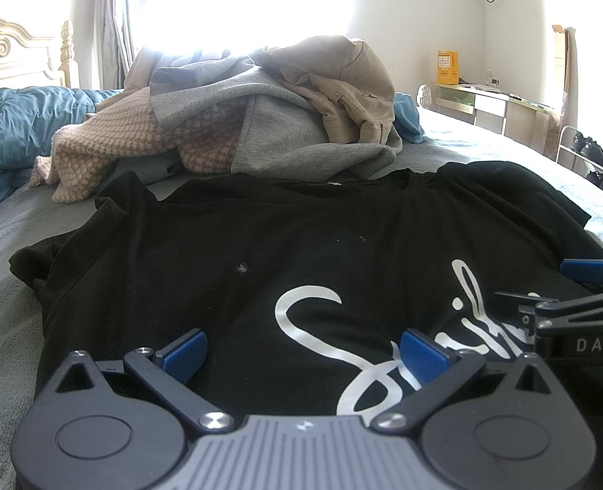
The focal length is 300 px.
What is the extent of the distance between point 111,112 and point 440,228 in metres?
0.482

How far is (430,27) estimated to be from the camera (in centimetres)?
178.0

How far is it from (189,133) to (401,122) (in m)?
0.398

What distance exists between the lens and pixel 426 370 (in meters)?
0.103

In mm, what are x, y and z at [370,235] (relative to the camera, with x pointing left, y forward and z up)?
(-49, 210, 7)

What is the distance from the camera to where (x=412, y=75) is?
1.996 m

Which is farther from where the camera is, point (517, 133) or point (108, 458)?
point (517, 133)

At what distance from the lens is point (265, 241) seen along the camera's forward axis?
0.201 metres

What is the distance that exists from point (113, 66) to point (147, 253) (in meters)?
2.212

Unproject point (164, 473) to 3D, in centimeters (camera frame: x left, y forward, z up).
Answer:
(2.8, 4.2, -4.5)

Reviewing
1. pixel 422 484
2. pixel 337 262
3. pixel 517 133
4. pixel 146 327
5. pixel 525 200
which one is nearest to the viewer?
pixel 422 484

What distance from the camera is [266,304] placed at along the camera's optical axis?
6.21 inches

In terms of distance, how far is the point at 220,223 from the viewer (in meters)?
0.219

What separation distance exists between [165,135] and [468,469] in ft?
1.352

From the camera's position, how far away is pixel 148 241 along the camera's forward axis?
0.664ft

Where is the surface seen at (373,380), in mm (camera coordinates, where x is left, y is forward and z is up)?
(-32, 121, -60)

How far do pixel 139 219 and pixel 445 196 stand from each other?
27.9 centimetres

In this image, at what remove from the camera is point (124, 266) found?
0.178 meters

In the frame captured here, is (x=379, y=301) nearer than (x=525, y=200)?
Yes

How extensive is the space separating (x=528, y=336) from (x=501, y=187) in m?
0.209

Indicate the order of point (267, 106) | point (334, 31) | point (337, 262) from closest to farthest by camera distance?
point (337, 262)
point (267, 106)
point (334, 31)

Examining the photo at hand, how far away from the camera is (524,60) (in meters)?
1.479
